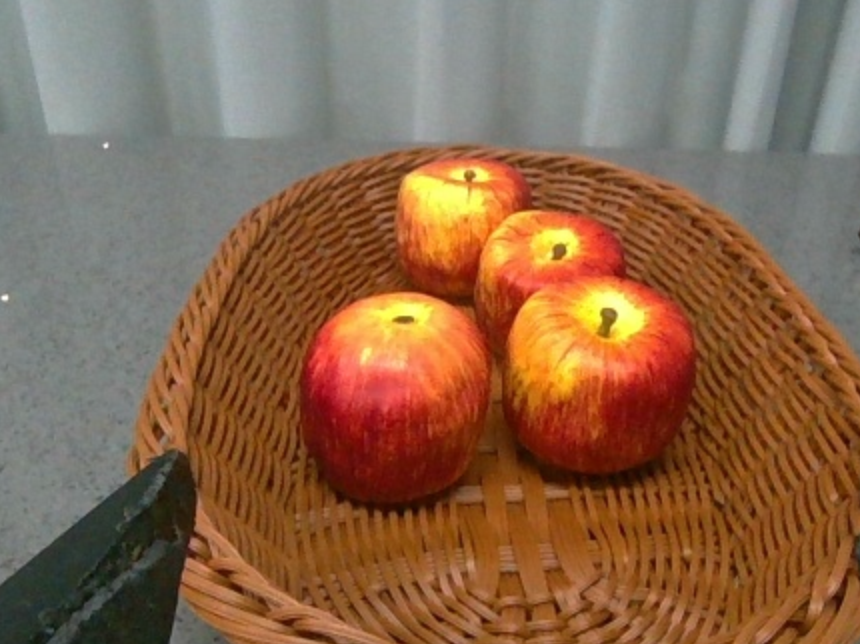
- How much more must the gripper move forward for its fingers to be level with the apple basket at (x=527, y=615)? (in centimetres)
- 8.7 centimetres
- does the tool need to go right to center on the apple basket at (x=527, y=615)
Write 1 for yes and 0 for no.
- 1
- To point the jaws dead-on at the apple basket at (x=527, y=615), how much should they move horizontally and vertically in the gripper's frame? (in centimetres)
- 1.7 centimetres to the right; 14.0 centimetres down
